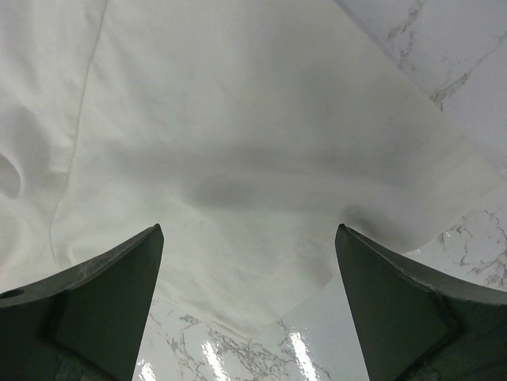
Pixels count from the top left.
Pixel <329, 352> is 0.0 cm above the tabletop.
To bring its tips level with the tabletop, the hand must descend 2.5 cm.
